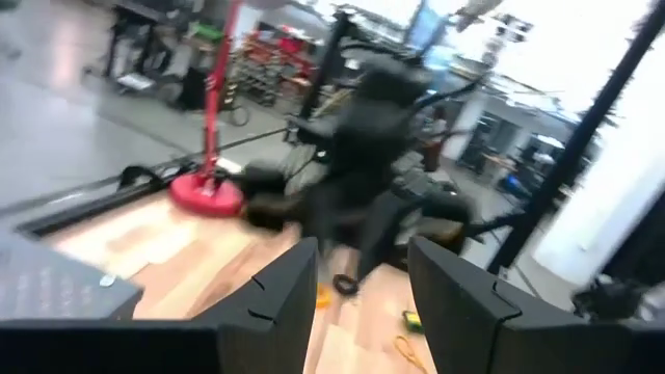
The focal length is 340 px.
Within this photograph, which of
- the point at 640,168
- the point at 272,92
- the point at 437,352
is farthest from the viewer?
the point at 272,92

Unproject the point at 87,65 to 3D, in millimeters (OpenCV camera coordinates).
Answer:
(-3159, -1587, 4248)

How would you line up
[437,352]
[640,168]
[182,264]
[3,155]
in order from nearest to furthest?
[437,352]
[182,264]
[3,155]
[640,168]

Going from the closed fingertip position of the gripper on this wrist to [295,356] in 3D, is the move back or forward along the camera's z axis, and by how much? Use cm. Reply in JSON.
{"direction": "back", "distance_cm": 3.7}

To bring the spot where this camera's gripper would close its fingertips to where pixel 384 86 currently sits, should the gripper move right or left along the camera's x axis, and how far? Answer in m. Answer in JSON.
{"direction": "right", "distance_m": 0.032}

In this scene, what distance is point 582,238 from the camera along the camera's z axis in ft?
12.148

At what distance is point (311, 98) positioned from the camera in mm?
1238

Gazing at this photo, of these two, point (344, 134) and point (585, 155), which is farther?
point (585, 155)

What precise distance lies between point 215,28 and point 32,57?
2.112m

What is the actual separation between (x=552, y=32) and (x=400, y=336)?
4870 millimetres

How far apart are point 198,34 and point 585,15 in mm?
4868

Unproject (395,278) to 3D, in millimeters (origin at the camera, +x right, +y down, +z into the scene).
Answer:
(130, 192, 730)

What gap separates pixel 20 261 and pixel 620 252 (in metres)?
4.651

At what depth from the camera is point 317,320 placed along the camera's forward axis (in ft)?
1.689

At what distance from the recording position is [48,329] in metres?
0.034

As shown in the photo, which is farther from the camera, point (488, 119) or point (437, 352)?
point (488, 119)

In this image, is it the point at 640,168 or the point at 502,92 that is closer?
the point at 640,168

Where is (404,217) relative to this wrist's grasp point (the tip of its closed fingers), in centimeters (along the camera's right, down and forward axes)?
(4.3, 0.2, 14.7)

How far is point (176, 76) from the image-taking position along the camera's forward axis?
4665 mm

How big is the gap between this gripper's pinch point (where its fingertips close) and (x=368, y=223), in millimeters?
141

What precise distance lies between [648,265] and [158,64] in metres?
6.217

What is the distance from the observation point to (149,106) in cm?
404.1

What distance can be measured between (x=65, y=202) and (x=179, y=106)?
2.837 metres

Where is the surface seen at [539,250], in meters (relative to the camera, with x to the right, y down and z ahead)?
(2.408, 0.714, 3.937)

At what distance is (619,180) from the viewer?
3.452 meters

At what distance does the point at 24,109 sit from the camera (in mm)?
2746

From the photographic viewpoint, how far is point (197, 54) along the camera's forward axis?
465.8 centimetres
